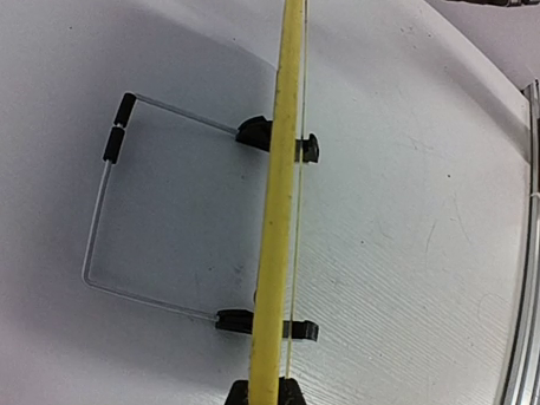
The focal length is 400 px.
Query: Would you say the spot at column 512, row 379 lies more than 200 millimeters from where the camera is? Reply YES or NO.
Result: YES
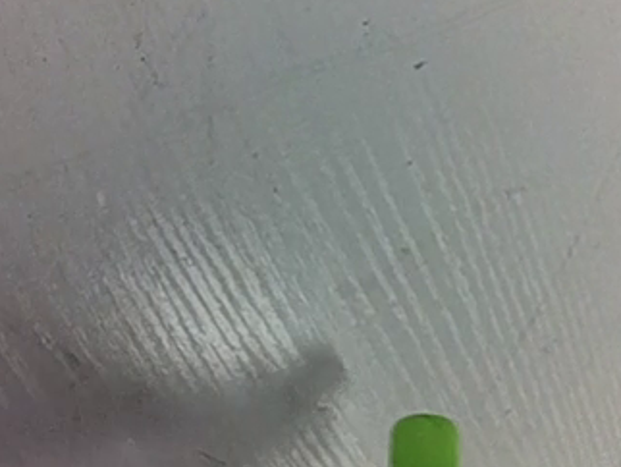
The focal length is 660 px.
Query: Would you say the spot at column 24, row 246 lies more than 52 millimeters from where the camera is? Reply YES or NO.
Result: YES
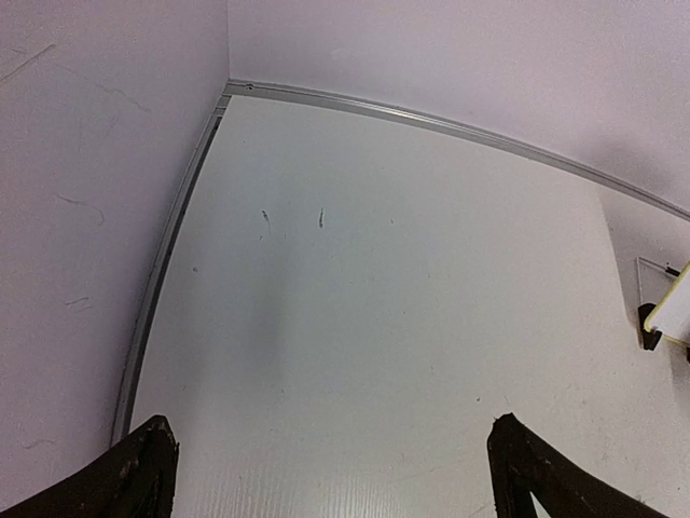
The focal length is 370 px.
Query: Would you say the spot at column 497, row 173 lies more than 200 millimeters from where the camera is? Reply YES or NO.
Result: YES
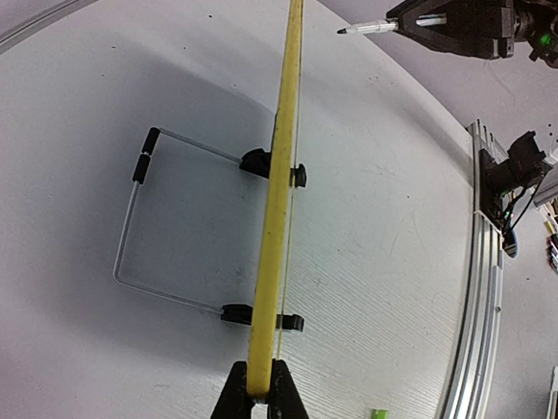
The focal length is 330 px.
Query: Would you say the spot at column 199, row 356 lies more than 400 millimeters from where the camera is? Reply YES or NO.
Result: NO
